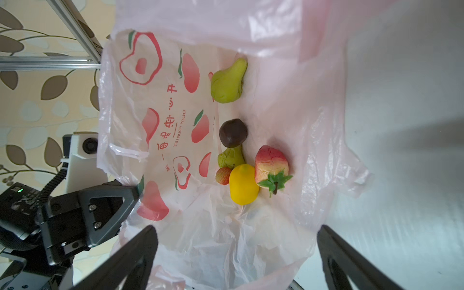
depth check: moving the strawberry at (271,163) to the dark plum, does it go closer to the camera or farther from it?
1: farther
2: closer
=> 1
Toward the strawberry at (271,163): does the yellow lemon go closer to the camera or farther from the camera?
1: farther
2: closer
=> 2
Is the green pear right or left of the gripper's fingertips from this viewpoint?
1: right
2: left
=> 2
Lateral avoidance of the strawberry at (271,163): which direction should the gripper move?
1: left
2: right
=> 1
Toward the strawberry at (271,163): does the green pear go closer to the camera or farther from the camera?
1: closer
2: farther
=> 1
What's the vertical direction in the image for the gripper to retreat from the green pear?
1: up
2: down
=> 2
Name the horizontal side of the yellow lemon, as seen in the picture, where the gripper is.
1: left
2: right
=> 1
